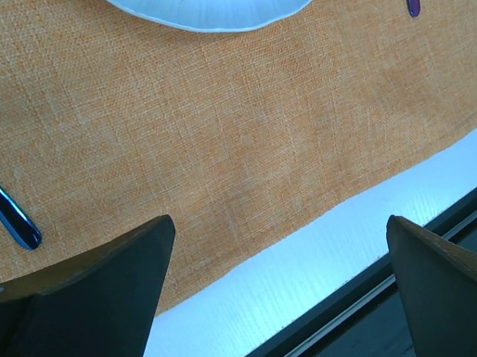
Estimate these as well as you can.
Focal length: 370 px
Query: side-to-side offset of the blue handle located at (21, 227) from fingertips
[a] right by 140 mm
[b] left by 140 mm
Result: [b]
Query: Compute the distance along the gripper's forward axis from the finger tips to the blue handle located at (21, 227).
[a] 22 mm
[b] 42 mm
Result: [a]
